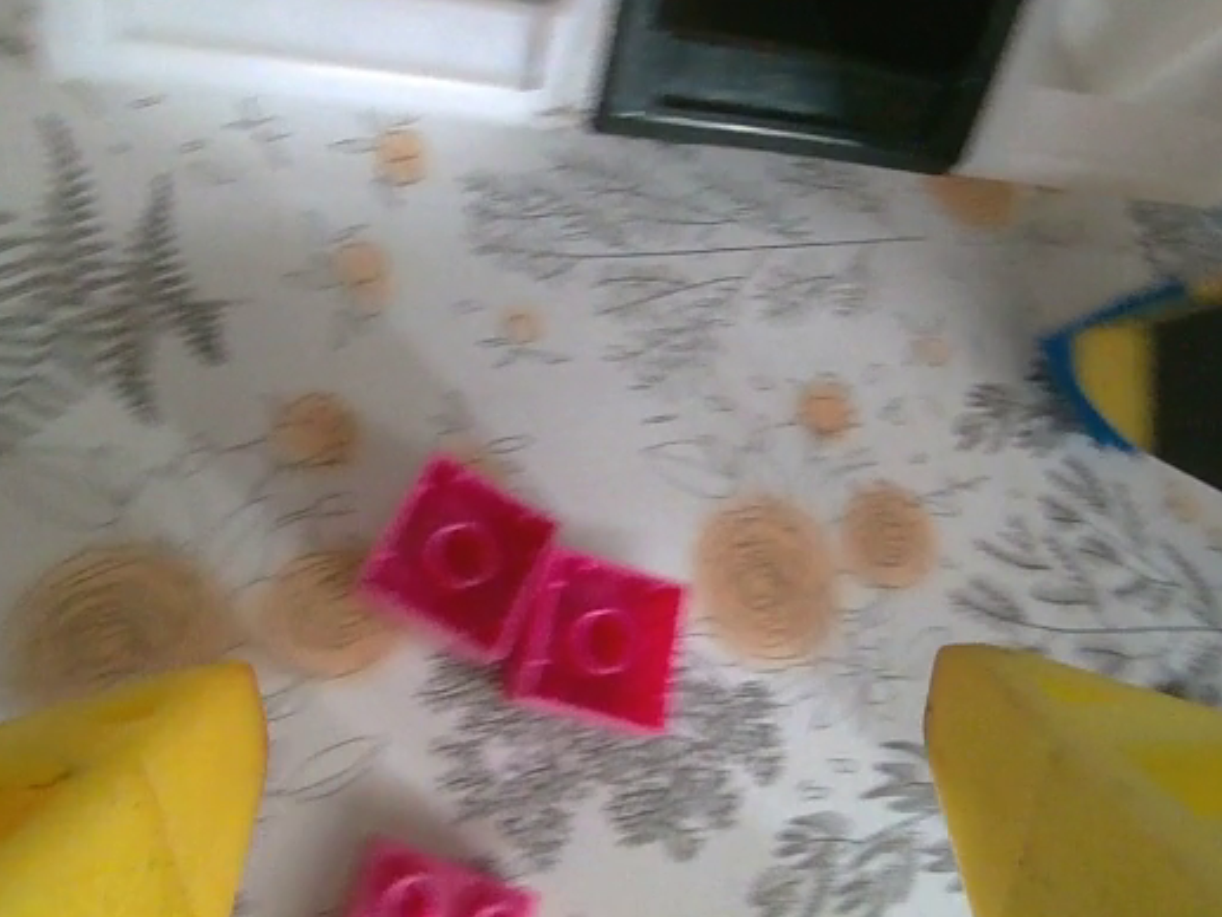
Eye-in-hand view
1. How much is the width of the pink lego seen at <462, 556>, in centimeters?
My estimate is 3.1 centimeters.
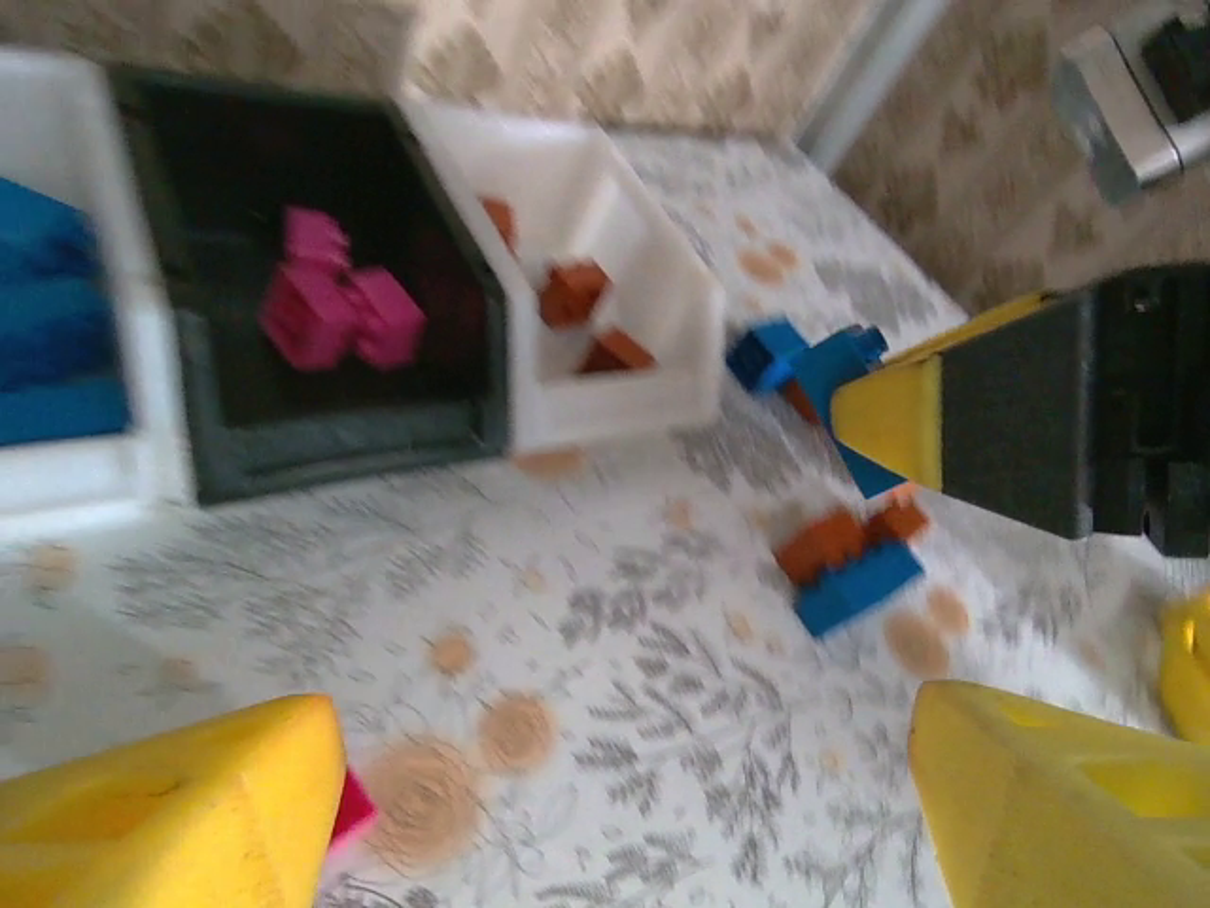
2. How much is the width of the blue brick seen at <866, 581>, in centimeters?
My estimate is 2.0 centimeters.
